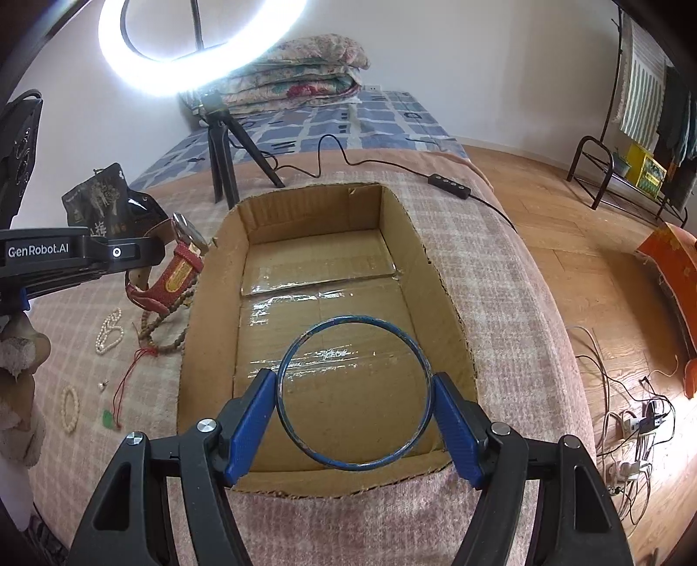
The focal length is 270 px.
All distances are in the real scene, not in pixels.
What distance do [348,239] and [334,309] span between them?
9.5 centimetres

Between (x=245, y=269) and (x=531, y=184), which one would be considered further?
(x=531, y=184)

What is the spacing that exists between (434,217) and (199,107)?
341 millimetres

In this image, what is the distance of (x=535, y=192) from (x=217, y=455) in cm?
149.4

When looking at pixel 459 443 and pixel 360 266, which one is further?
pixel 360 266

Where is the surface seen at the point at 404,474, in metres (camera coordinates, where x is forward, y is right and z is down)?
(0.112, 0.027, 0.086)

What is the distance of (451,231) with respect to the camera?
0.999 feet

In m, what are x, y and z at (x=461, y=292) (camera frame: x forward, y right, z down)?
(0.248, 0.109, -0.010)

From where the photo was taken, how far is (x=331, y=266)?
268 millimetres

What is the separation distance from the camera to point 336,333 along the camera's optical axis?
223 mm

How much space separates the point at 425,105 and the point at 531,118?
2.335 ft

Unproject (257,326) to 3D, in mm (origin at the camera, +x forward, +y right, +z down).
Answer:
(230, -83, 22)

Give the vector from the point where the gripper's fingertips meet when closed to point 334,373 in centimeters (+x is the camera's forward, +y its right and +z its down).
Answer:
(7.2, -1.4, 1.8)

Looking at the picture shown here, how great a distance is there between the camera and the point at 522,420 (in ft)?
0.556

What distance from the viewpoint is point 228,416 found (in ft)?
0.252

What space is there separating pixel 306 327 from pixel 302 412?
0.074m

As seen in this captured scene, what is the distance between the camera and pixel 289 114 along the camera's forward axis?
0.788 meters

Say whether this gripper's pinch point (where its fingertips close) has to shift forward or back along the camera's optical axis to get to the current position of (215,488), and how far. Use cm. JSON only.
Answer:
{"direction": "back", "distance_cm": 8.2}

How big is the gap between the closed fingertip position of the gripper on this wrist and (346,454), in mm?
76

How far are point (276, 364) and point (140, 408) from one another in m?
0.153

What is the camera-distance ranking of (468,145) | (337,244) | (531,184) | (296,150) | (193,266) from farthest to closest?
(468,145), (531,184), (296,150), (337,244), (193,266)

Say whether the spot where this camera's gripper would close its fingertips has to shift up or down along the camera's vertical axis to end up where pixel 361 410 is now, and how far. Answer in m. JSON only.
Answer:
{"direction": "down", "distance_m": 0.041}

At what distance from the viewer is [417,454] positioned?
0.528ft

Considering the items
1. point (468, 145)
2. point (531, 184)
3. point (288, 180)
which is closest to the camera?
point (288, 180)

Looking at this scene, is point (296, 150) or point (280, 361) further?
point (296, 150)

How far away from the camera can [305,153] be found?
0.471 m

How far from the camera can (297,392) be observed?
0.192 metres
